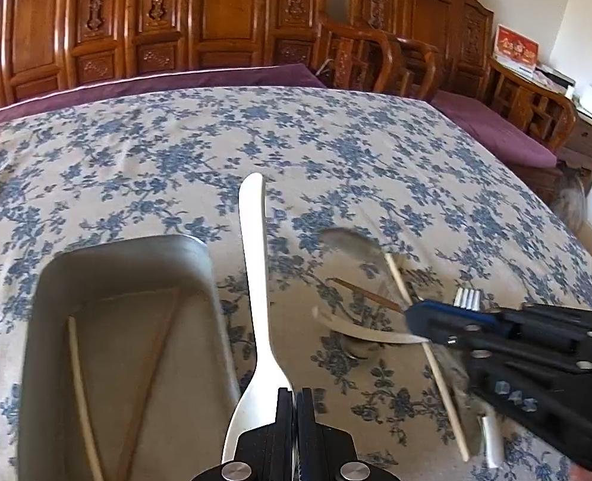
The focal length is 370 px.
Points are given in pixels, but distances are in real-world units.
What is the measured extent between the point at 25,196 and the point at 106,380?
0.963 ft

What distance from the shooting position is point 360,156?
495 millimetres

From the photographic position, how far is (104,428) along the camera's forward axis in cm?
18.2

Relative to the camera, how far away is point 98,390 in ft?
0.65

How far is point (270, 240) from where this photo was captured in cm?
33.4

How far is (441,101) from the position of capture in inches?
45.26

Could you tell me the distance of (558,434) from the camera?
0.10 metres

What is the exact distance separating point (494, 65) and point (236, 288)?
1.67m

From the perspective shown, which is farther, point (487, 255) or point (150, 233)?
point (487, 255)

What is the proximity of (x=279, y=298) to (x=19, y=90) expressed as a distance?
1.37 m

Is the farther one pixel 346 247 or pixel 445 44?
pixel 445 44

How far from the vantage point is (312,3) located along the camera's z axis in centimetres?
116.1

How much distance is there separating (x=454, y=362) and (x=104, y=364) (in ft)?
0.85

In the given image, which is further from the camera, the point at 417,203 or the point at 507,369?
the point at 417,203

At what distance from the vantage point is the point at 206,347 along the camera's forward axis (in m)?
0.24

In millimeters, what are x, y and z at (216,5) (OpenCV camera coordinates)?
(-272, -849, 1080)

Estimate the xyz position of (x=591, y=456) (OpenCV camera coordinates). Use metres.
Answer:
(0.108, 0.070, 0.081)

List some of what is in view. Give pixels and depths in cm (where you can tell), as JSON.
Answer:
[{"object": "white utensil", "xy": [254, 285]}, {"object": "floral-clothed table", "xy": [355, 154], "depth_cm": 49.6}]
